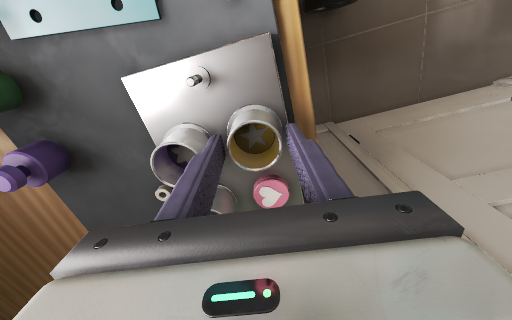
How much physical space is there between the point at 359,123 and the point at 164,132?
1044 mm

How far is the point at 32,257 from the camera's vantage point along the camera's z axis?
354 millimetres

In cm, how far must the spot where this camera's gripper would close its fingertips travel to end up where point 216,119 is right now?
5.1

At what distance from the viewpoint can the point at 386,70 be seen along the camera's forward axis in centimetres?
102.0

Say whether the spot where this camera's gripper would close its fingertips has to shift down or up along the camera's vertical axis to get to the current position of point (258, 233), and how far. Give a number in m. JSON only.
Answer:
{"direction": "down", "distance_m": 0.044}

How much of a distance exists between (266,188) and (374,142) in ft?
2.546

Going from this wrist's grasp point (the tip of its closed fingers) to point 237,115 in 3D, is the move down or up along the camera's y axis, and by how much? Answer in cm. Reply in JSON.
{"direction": "up", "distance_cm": 2.7}

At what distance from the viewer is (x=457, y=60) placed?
39.46 inches

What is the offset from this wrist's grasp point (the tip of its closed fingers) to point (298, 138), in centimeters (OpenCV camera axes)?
(3.4, 0.3, -4.5)

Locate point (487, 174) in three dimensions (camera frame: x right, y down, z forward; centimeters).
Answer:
(61.9, 3.9, 55.8)

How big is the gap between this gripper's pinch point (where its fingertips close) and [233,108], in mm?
43

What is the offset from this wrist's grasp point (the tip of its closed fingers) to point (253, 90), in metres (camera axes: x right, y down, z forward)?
(-0.001, -0.051, 0.004)

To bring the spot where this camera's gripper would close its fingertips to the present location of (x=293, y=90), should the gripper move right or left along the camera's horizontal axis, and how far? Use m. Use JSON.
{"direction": "right", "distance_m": 0.043}

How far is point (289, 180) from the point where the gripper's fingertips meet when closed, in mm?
81

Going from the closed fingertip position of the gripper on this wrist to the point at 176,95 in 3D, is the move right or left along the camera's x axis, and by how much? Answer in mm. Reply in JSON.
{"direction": "left", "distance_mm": 80}

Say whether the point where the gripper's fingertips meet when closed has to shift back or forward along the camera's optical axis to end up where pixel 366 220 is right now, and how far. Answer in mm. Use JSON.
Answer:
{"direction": "back", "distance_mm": 140}

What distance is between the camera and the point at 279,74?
215 mm

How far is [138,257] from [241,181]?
0.193 m

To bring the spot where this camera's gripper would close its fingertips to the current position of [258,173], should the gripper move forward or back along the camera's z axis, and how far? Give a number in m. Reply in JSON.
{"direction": "forward", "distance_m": 0.047}

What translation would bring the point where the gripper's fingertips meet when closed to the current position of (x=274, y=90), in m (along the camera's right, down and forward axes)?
(0.020, -0.051, 0.004)
